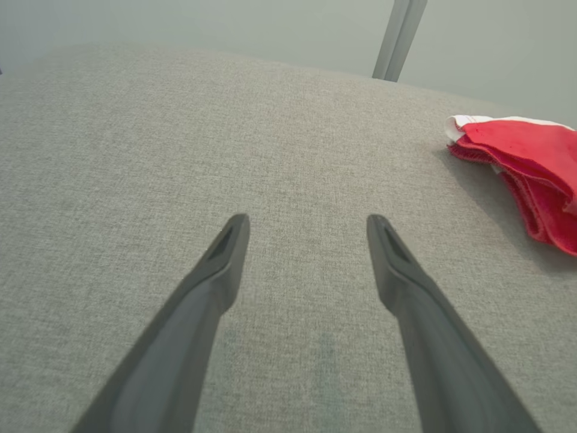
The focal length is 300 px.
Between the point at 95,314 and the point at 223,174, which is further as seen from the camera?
the point at 223,174

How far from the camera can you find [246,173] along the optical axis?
0.705 ft

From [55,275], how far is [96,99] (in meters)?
0.185

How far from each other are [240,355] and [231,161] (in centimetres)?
13.7

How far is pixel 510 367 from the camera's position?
150mm

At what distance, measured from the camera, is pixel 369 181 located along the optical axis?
0.224 metres

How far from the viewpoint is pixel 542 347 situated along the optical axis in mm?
157

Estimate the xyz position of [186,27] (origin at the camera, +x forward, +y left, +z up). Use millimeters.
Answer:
(658, 235, 439)

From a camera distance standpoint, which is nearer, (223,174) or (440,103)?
(223,174)

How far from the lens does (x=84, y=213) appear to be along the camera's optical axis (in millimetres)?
179

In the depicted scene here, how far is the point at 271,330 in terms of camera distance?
15.0 centimetres

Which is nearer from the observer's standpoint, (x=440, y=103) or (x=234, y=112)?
(x=234, y=112)

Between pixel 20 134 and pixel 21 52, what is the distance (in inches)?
30.73

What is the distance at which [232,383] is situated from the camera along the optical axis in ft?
0.445

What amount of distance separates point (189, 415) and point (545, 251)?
245 millimetres

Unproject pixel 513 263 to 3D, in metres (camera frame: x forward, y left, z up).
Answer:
(0.188, -0.152, -0.032)

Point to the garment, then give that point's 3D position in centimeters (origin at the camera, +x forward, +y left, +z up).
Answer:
(562, 174), at (18.2, -18.5, 2.8)

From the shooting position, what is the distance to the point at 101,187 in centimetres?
19.4
